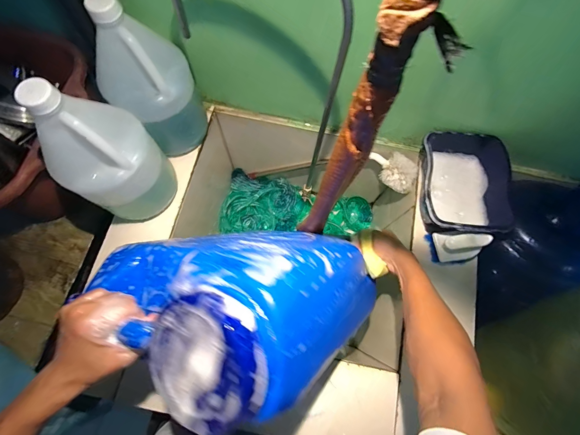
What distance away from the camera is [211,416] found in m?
0.244

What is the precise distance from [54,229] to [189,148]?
1.156ft

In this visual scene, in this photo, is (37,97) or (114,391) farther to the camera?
(114,391)

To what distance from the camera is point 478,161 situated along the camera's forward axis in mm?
620

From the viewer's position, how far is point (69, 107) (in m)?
0.372

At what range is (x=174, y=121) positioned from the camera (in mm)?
531

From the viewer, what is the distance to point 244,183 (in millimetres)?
977

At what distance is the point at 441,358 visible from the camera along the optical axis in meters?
0.337

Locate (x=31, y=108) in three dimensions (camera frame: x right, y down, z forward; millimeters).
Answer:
(-296, -125, 334)

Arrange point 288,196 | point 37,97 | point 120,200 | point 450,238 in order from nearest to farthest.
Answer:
point 37,97 → point 120,200 → point 450,238 → point 288,196

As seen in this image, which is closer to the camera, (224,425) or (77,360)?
(224,425)

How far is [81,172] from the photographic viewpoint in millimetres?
428

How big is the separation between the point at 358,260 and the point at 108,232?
49.4 centimetres

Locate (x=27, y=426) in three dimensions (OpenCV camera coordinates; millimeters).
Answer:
(-260, 207, 289)

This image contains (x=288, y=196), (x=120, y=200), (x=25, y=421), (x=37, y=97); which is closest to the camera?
(x=25, y=421)

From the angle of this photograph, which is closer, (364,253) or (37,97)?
(37,97)

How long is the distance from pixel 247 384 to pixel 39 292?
62.5 centimetres

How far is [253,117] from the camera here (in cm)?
67.5

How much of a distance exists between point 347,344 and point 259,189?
547mm

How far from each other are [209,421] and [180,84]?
0.480 metres

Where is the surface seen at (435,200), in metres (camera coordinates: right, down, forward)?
(0.298, -0.035, 0.597)

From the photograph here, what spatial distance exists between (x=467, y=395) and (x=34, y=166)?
0.695 m

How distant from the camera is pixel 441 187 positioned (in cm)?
62.0
